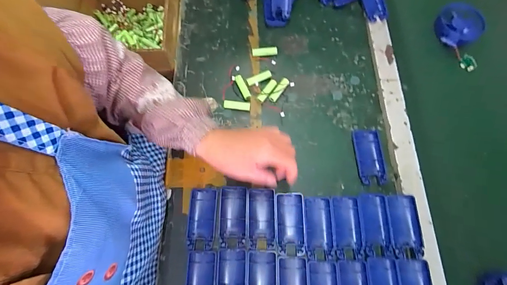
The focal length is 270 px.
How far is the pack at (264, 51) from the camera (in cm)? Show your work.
Opposite edges: (251, 53), (277, 50)
Physical size ≈ 5.3 cm
Size in the image = sqrt((277 - 251)^2 + (53 - 50)^2) = 26 px
Distance = focal length * physical size / size in the image = 270 * 5.3 / 26 = 55.0 cm
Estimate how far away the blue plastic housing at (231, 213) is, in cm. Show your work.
Opposite edges: (233, 186), (232, 248)
Physical size ≈ 10.1 cm
Size in the image = sqrt((233 - 232)^2 + (248 - 186)^2) = 62 px
Distance = focal length * physical size / size in the image = 270 * 10.1 / 62 = 44.0 cm
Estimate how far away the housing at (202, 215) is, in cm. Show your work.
Opposite edges: (204, 188), (199, 250)
Physical size ≈ 10.2 cm
Size in the image = sqrt((204 - 199)^2 + (250 - 188)^2) = 62 px
Distance = focal length * physical size / size in the image = 270 * 10.2 / 62 = 44.4 cm
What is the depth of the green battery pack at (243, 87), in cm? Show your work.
Opposite edges: (236, 75), (249, 100)
Physical size ≈ 5.5 cm
Size in the image = sqrt((249 - 236)^2 + (100 - 75)^2) = 28 px
Distance = focal length * physical size / size in the image = 270 * 5.5 / 28 = 53.0 cm
